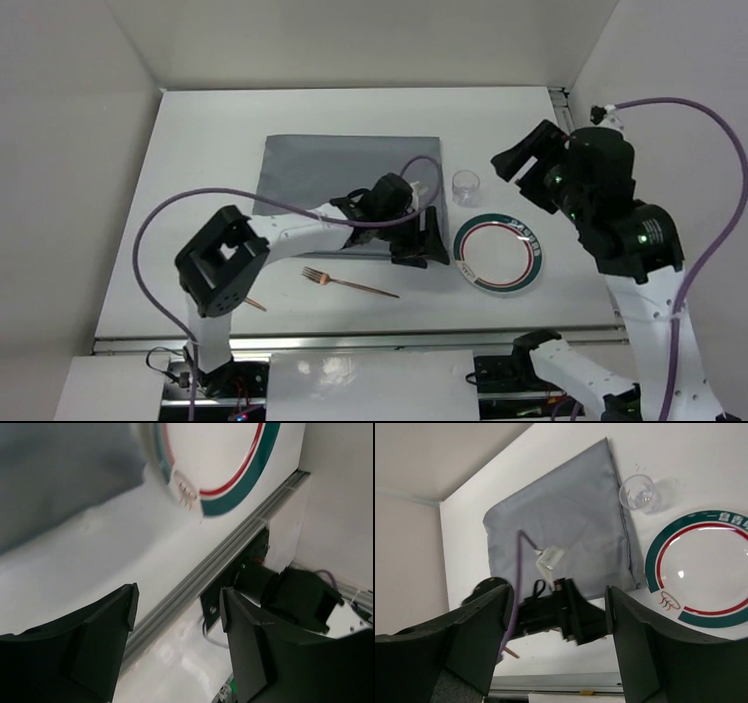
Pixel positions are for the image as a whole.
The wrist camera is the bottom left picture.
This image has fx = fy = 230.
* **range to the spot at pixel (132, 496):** 19.0 centimeters.
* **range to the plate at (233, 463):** 27.4 centimeters.
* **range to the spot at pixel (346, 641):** 4.0 centimeters.
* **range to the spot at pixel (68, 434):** 12.6 centimeters.
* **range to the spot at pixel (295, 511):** 50.7 centimeters.
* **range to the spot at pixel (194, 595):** 33.0 centimeters.
